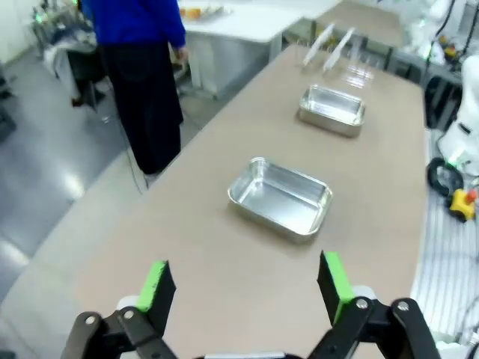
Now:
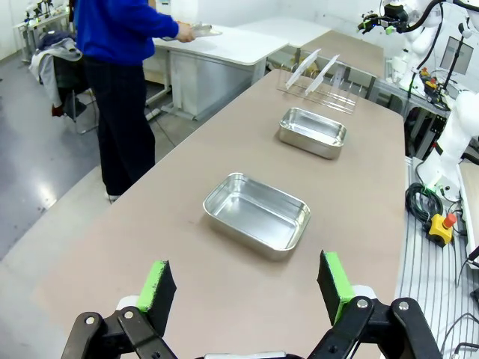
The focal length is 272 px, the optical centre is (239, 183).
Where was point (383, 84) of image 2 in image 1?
[401, 53]
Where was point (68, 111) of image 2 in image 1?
[88, 101]
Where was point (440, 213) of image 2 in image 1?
[461, 188]
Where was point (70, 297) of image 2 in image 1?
[107, 289]
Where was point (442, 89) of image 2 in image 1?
[461, 57]
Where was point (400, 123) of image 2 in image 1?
[419, 96]
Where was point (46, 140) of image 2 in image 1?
[68, 132]
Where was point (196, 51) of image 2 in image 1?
[211, 31]
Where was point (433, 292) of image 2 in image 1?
[455, 268]
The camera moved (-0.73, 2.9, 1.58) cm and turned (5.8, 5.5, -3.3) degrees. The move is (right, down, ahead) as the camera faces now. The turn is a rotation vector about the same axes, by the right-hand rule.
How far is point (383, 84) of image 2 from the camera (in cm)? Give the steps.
Match in image 1: (401, 53)
Lens distortion: too large to triangulate
Depth by eye ~ 157.7 cm
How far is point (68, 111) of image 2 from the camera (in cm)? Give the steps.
Match in image 1: (88, 101)
Lens distortion: too large to triangulate
Depth by eye ~ 193.1 cm
